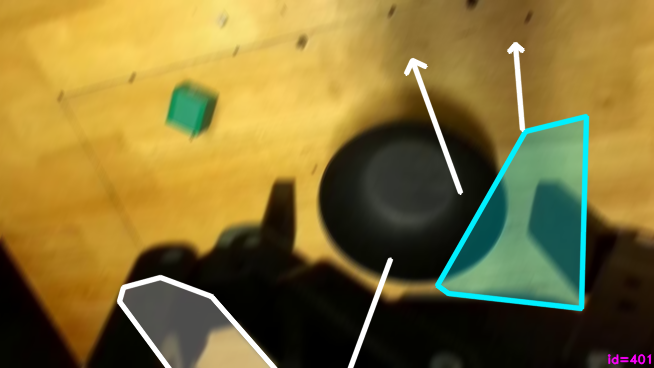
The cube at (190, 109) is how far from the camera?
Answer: 43.2 centimeters
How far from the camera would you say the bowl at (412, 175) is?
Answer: 43.3 centimeters
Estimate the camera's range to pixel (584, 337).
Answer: 7.2 centimeters
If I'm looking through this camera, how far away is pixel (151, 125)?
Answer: 48.7 centimeters
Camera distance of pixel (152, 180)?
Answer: 51.5 centimeters
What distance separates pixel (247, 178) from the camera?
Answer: 48.4 centimeters
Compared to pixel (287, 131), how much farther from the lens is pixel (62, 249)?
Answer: 14.2 centimeters
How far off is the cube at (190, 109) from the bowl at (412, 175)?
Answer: 22.9 centimeters
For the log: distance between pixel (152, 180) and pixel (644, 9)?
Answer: 50.5 centimeters
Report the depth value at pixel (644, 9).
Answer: 33.4 centimeters
